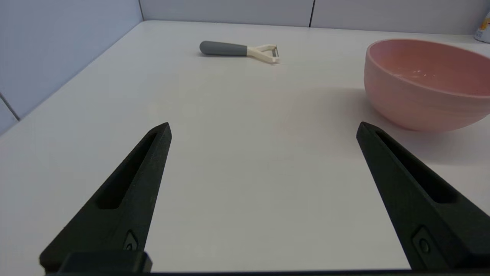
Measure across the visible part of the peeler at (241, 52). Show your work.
True span ≈ 14.4 cm
Edge pixels: (200, 50), (278, 54)
Apparent span = √((278 - 200)² + (54 - 50)²) = 78 px
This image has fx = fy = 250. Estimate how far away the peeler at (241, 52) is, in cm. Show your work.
Depth = focal length · true span / apparent span = 250 · 14.4 / 78 = 46.2 cm
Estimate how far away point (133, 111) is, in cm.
32.1
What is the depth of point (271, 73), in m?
0.407
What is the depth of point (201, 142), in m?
0.281
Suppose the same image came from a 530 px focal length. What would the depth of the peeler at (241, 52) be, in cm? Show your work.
Depth = focal length · true span / apparent span = 530 · 14.4 / 78 = 97.8 cm
